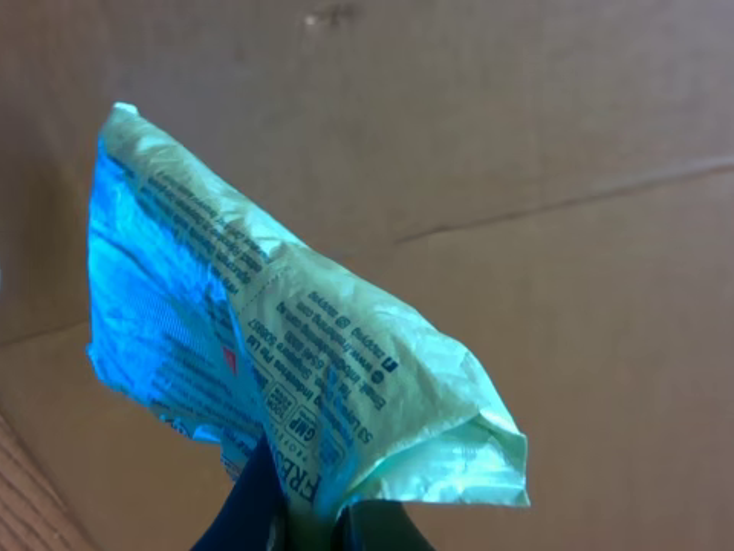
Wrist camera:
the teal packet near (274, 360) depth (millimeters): 83
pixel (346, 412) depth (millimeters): 78
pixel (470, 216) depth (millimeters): 228
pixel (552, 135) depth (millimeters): 215
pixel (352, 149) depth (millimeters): 212
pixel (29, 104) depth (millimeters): 195
